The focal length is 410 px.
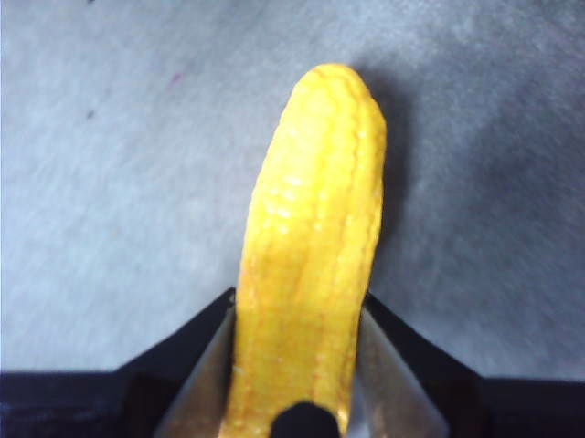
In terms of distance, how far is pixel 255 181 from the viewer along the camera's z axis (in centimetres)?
14.8

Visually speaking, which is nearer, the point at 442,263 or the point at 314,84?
the point at 314,84

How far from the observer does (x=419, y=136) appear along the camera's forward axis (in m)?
0.138

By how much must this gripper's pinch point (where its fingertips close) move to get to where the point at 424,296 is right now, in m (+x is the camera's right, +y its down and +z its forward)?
(0.043, 0.001, 0.009)

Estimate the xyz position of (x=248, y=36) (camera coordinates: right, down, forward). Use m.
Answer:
(-0.018, -0.063, 0.144)

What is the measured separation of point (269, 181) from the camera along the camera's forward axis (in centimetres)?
11.3

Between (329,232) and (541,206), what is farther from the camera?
(541,206)

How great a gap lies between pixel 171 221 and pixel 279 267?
6.4 cm

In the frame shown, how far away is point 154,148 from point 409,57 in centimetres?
9.6

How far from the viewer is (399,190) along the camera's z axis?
141 millimetres

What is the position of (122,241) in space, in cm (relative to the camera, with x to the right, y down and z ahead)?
(-6.8, 0.9, 15.8)

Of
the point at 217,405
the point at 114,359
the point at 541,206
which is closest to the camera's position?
the point at 217,405

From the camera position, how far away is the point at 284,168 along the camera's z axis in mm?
112

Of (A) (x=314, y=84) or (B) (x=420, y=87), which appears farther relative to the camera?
(B) (x=420, y=87)

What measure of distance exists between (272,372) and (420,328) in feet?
0.200

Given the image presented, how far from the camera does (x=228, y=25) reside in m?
0.145

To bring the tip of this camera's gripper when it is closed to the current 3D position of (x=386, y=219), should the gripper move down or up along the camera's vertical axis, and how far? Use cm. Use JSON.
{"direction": "up", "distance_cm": 2.5}

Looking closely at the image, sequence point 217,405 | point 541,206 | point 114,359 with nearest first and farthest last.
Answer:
1. point 217,405
2. point 541,206
3. point 114,359

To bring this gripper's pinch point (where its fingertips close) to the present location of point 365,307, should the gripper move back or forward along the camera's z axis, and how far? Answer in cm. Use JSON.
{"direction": "back", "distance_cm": 1.8}

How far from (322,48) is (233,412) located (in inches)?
4.57

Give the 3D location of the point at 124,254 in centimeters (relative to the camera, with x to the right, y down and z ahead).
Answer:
(-6.7, 1.4, 15.8)

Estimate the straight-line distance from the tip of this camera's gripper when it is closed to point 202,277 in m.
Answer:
0.042

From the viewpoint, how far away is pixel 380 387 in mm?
109

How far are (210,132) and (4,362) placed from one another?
131 mm

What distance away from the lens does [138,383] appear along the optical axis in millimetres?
70

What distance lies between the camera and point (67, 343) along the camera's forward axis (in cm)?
16.6
